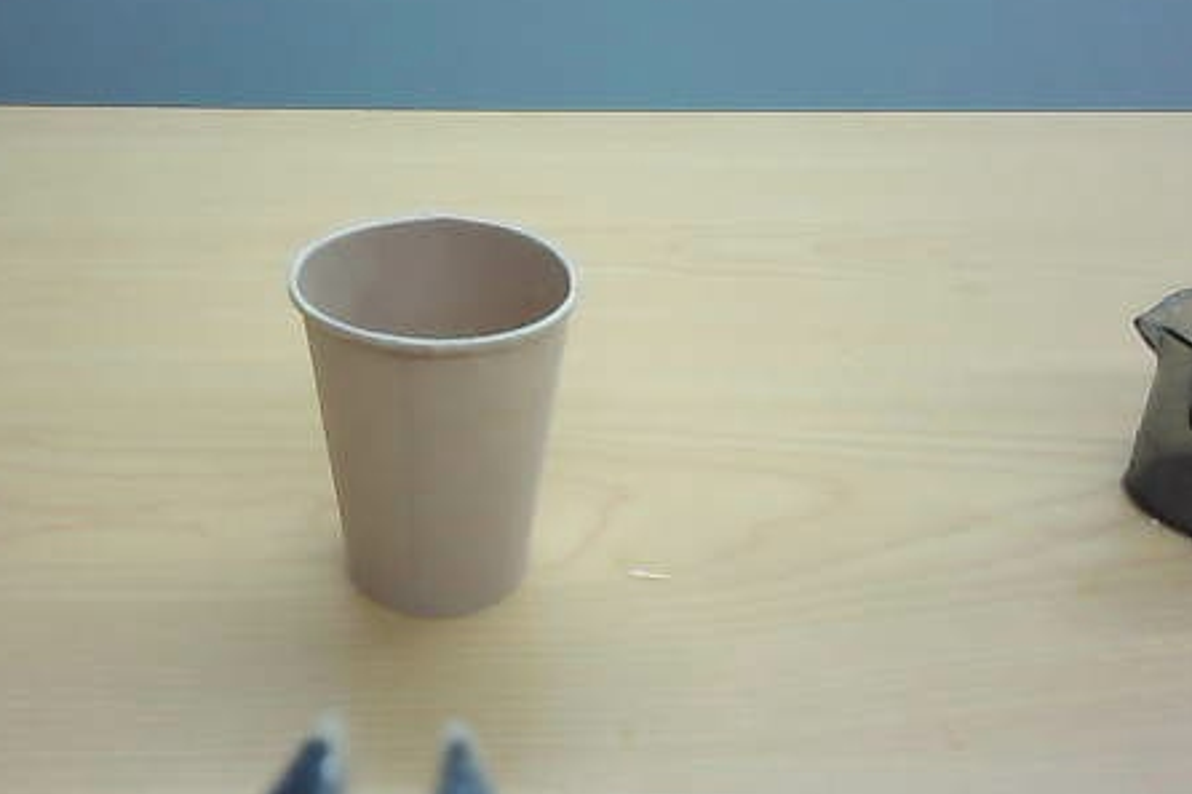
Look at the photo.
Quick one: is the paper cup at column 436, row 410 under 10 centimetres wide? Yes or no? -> yes
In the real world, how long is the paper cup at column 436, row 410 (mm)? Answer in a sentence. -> Tip to tip, the paper cup at column 436, row 410 measures about 111 millimetres.
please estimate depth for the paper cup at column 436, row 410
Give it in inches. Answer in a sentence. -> Looking through the camera, the paper cup at column 436, row 410 is about 12 inches away.
